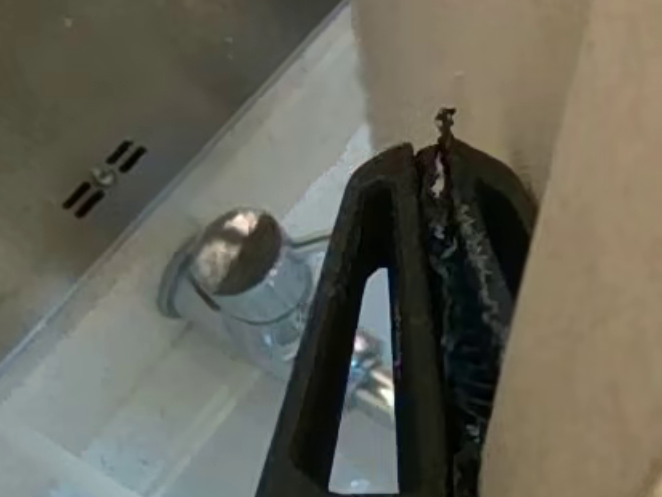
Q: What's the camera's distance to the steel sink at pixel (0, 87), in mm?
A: Depth: 548 mm.
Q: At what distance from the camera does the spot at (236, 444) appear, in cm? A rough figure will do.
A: Estimated at 55 cm.
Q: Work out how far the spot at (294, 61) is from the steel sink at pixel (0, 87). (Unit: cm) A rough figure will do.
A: That's roughly 16 cm.
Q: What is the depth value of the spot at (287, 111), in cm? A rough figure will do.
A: Estimated at 55 cm.
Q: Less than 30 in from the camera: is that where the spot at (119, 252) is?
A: yes
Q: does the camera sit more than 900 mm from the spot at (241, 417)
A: no
